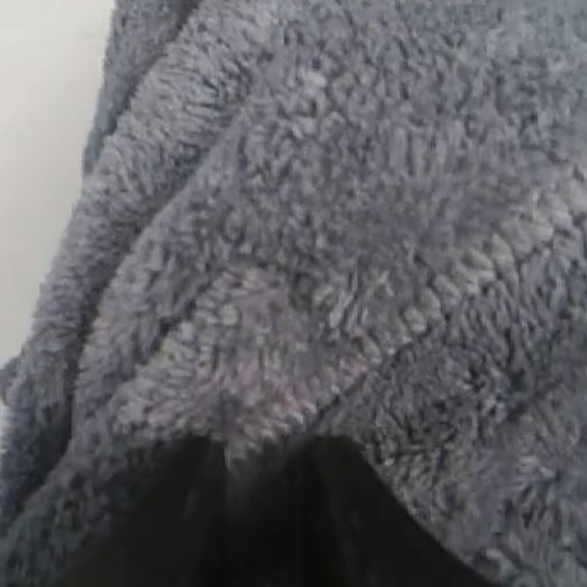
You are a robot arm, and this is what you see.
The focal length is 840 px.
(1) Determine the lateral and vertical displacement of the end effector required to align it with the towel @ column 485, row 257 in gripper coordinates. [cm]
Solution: Right 3.1 cm and up 3.9 cm.
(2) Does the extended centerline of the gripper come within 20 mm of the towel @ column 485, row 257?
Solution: nope
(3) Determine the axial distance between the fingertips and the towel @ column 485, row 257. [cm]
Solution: Approx. 1.2 cm.
